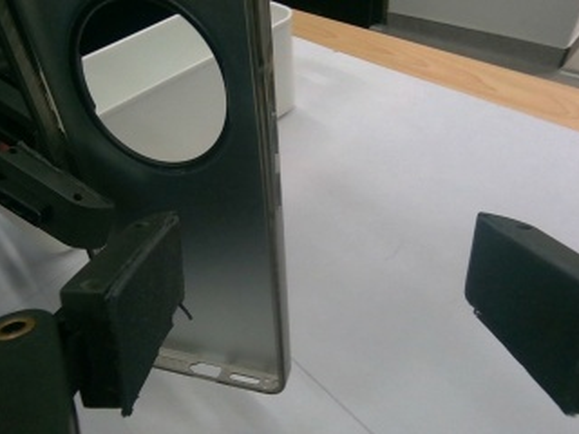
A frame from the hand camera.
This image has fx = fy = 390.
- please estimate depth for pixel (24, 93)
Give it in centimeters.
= 12.7
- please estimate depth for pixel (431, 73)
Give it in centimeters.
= 44.9
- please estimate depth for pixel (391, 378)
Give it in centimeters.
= 21.9
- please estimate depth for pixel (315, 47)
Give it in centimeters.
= 48.0
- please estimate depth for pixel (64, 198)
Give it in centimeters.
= 12.5
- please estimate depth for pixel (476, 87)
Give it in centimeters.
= 42.1
